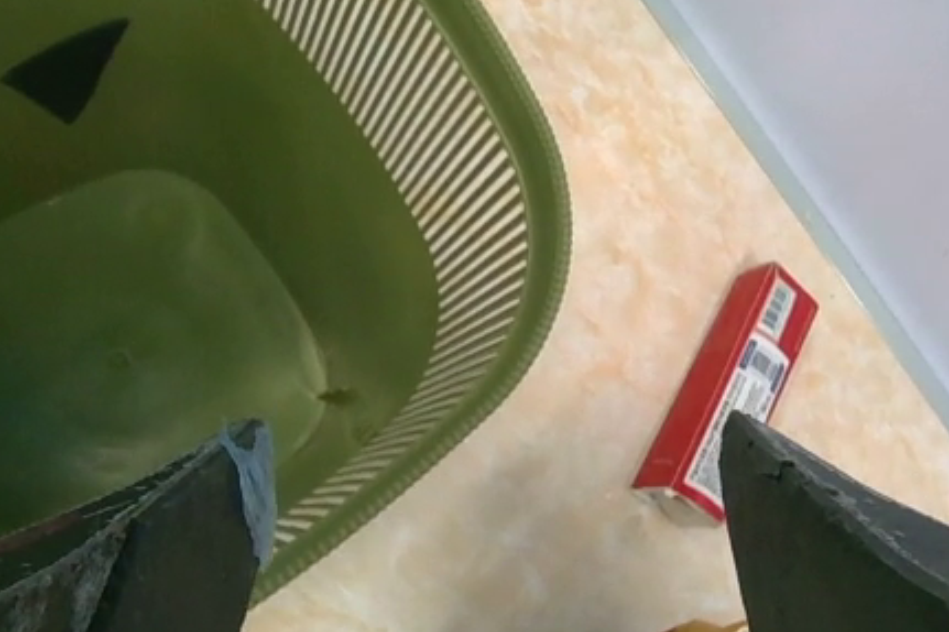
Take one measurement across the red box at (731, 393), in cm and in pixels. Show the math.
Physical span ≈ 6.1 cm
Edges: (688, 372), (769, 413)
Span in pixels = √((769 − 688)² + (413 − 372)²) = 91 px
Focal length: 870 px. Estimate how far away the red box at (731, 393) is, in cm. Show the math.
Distance = focal length × physical span / span in pixels = 870 × 6.1 / 91 = 58.3 cm
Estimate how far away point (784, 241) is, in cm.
67.0
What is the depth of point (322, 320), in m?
0.499
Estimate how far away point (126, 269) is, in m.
0.489
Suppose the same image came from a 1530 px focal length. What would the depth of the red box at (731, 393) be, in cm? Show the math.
Distance = focal length × physical span / span in pixels = 1530 × 6.1 / 91 = 102.6 cm
